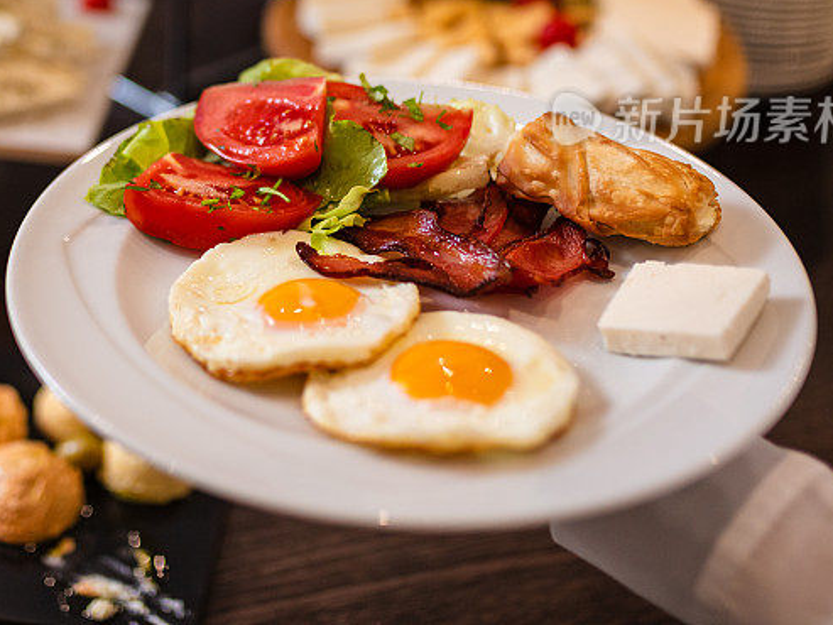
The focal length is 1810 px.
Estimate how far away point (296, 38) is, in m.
1.241
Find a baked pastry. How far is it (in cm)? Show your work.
Pixel: (609, 183)
Edges: (507, 147), (718, 222)
Size in the image = √((718 − 507)² + (222 − 147)²) = 224 px
Actual size ≈ 8.2 cm
Distance = focal length × actual size / size in the image = 1810 × 8.2 / 224 = 66.3 cm
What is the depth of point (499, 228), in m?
0.665
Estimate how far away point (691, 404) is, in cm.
58.5
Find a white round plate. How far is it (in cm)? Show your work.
Pixel: (359, 485)
Edges: (21, 343), (798, 391)
Size in the image = √((798 − 21)² + (391 − 343)²) = 778 px
Actual size ≈ 25.4 cm
Distance = focal length × actual size / size in the image = 1810 × 25.4 / 778 = 59.1 cm
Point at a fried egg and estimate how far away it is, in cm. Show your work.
Pixel: (451, 391)
Edges: (303, 401), (577, 377)
Size in the image = √((577 − 303)² + (401 − 377)²) = 275 px
Actual size ≈ 9.1 cm
Distance = focal length × actual size / size in the image = 1810 × 9.1 / 275 = 59.9 cm
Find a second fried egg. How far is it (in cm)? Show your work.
Pixel: (283, 311)
Edges: (169, 306), (416, 316)
Size in the image = √((416 − 169)² + (316 − 306)²) = 247 px
Actual size ≈ 8.5 cm
Distance = focal length × actual size / size in the image = 1810 × 8.5 / 247 = 62.3 cm
